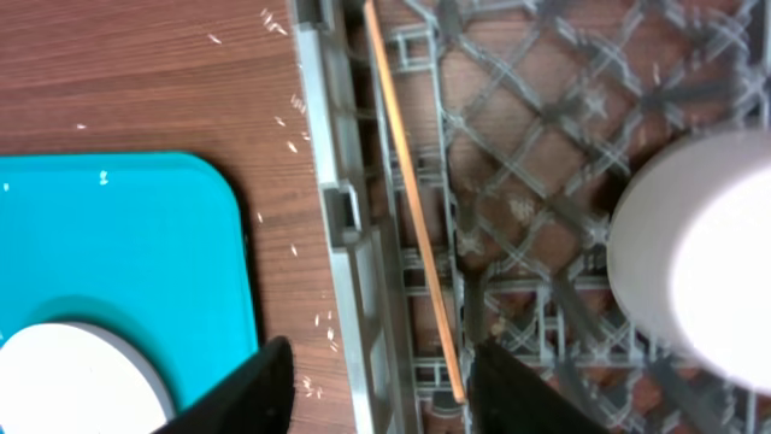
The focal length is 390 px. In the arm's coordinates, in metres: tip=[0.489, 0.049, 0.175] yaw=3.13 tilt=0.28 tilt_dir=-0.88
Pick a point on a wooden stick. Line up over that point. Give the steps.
Wooden stick: pixel (374, 29)
Spot straight below the gripper: (430, 214)
Gap right in the image ≈ -0.034 m
Gap up in the image ≈ 0.112 m
Image right, in the arm's axes = (cos(yaw), sin(yaw)) = (cos(3.13), sin(3.13)) = (-1.000, 0.012)
Image up, in the arm's axes = (-sin(yaw), cos(yaw)) = (-0.012, -1.000)
Move = gap right * image right + gap up * image up = -0.034 * (-1.000, 0.012) + 0.112 * (-0.012, -1.000) = (0.033, -0.112) m
New position = tip + move = (0.489, 0.049) + (0.033, -0.112) = (0.522, -0.063) m
Length of the move = sqrt(0.033^2 + (-0.112)^2) = 0.117 m
Lined up before the move (within 0.02 m)? 0.117 >= 0.02, so no
